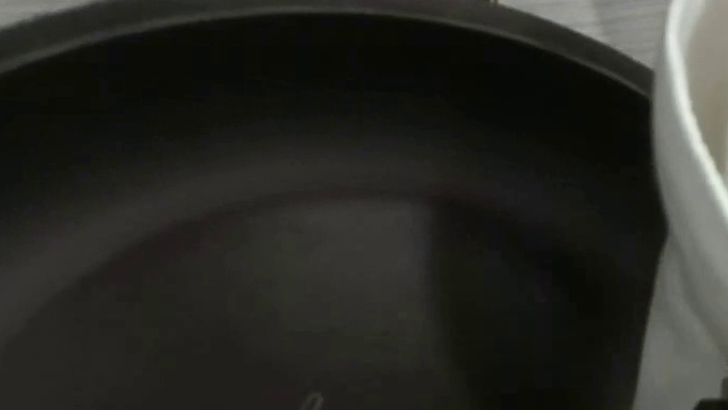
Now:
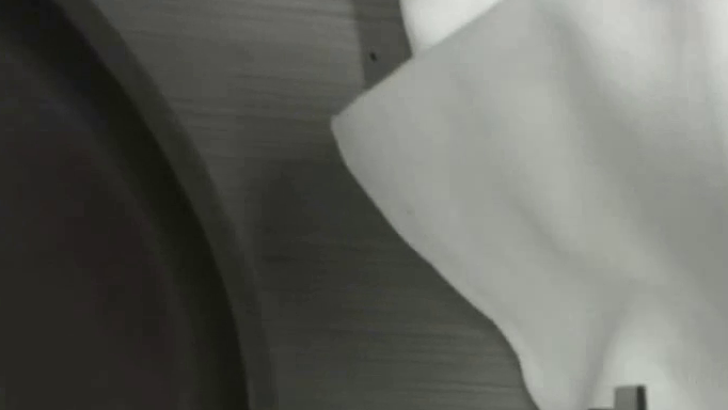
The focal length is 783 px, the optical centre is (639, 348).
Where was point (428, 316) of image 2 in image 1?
out of view
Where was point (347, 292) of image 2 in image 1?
out of view
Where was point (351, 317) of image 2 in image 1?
out of view
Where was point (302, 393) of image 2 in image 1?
out of view
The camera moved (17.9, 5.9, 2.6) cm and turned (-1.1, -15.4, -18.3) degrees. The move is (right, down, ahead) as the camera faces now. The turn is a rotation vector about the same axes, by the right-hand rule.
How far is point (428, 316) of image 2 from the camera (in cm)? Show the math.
Match in image 1: out of view, so can't triangulate
Depth ≈ 25.3 cm
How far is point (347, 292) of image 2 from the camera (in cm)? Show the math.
Match in image 1: out of view, so can't triangulate
Depth ≈ 24.7 cm
